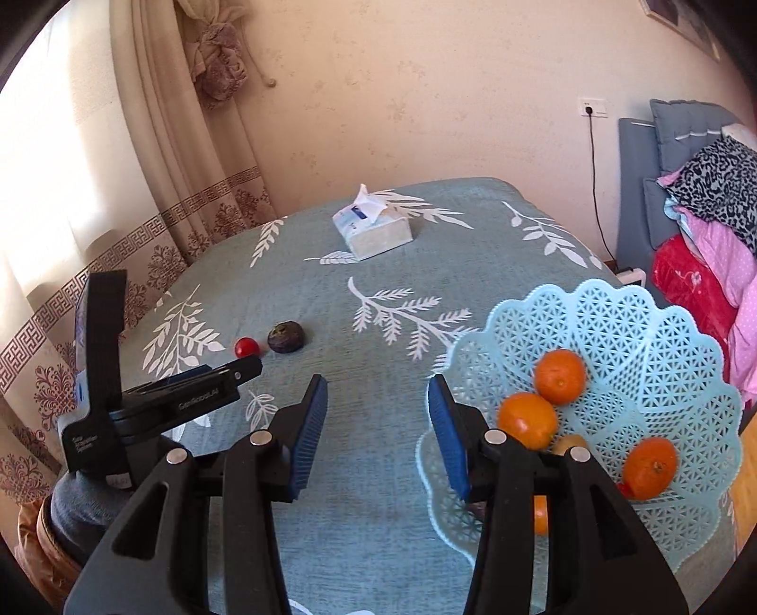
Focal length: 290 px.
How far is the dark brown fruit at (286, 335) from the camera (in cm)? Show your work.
Physical size ≈ 3.4 cm
Endpoints: (286, 321), (286, 353)
Size in the image = 353 - 321 = 32 px
Distance from the camera = focal length × physical size / size in the image = 290 × 3.4 / 32 = 30.8 cm
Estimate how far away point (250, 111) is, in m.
0.932
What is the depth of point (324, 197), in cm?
116.5
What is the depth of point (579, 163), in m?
0.963
